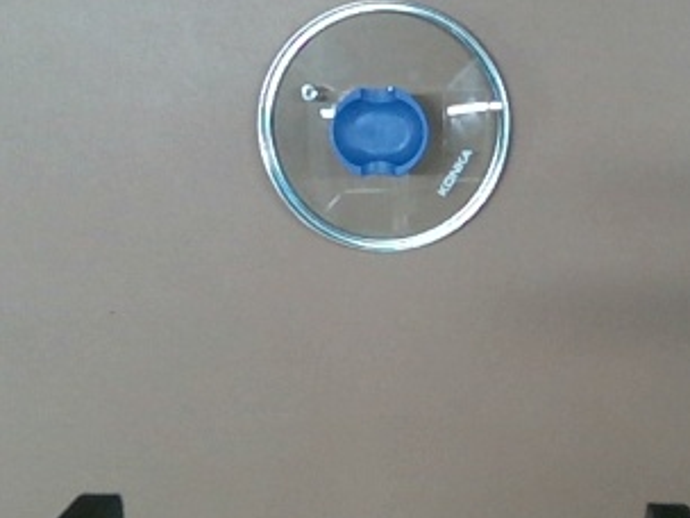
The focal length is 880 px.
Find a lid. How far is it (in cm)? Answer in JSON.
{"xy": [384, 103], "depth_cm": 56.0}
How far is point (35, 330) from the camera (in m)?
0.64
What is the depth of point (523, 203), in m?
0.62
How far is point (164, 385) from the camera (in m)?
0.64
